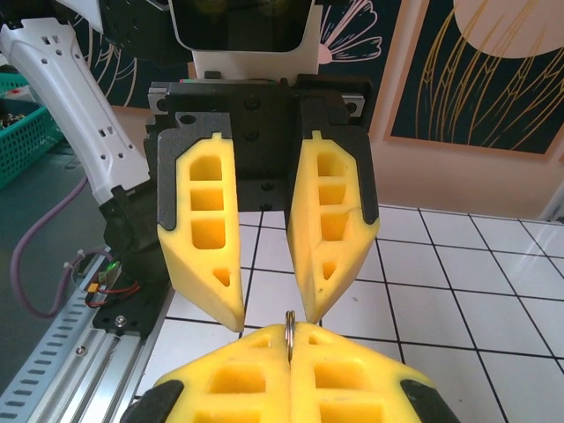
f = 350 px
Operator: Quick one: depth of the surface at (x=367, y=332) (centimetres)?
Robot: Depth: 44.8cm.
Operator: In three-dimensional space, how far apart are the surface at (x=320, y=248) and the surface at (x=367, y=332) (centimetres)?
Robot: 37.4cm or so.
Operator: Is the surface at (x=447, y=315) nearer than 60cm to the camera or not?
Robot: Yes
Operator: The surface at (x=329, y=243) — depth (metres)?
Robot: Approximately 0.117m.
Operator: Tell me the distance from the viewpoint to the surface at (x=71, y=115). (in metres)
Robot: 0.365m, roughly.
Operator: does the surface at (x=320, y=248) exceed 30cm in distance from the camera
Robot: No
